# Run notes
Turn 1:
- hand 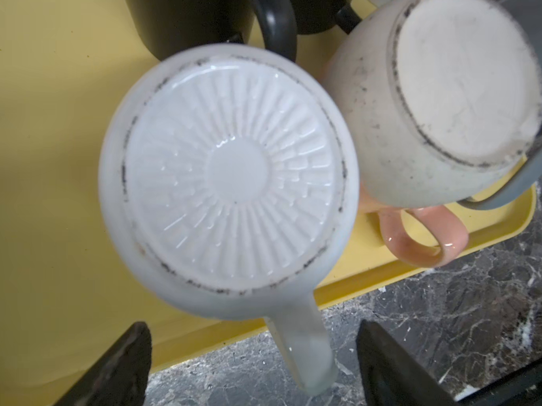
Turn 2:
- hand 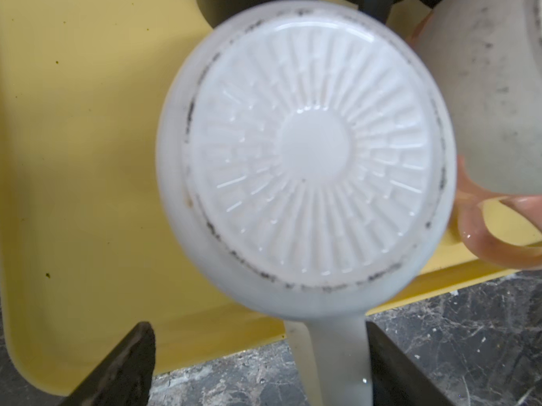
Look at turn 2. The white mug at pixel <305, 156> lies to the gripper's right.
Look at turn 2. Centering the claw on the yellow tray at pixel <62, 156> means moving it 10.6 centimeters to the left and 3.7 centimeters up.
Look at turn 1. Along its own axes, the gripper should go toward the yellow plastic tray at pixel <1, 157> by 14.3 centimeters to the left and 3.5 centimeters up.
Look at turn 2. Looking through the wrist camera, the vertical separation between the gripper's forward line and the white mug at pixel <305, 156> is 6.2 centimeters up.
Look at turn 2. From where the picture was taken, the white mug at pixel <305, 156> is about 7.3 centimeters away.
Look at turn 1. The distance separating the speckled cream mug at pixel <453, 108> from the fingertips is 11.0 centimeters.
